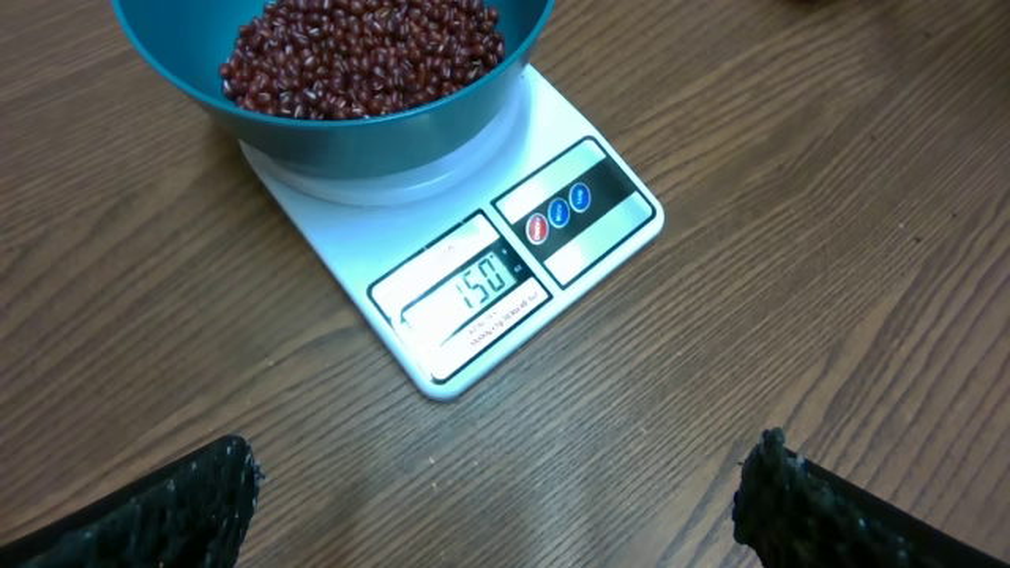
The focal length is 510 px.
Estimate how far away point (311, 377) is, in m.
0.235
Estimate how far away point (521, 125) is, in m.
0.264
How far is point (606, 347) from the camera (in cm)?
25.0
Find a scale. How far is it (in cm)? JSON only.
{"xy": [467, 243], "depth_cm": 24.3}
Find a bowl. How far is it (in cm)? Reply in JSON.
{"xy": [180, 30], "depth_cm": 20.7}
